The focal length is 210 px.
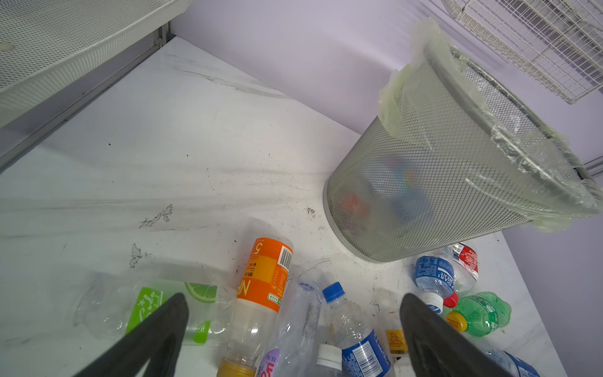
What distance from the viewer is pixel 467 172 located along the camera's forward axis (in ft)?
0.713

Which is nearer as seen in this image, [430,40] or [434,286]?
[430,40]

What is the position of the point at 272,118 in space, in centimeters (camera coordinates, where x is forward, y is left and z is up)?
(50.8, 5.9, 15.1)

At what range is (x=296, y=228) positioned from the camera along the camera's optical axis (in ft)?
1.266

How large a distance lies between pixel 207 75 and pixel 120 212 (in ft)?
1.114

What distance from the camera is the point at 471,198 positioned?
232 millimetres

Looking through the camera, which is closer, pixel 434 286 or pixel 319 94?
pixel 434 286

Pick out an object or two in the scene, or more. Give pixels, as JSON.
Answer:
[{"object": "green-label bottle", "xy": [147, 306]}]

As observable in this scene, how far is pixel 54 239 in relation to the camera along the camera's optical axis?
0.245 metres

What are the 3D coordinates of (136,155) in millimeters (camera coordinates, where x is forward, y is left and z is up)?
(333, 252, 45)

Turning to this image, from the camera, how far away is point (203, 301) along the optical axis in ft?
0.735

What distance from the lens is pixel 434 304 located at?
0.379 meters

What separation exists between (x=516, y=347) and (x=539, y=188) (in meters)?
0.514

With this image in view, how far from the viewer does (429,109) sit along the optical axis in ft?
0.752

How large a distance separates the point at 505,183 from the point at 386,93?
0.560 ft

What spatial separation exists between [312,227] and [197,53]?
47.6cm

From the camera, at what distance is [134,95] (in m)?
0.386

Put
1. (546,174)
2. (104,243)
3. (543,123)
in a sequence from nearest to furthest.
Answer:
(546,174) → (104,243) → (543,123)
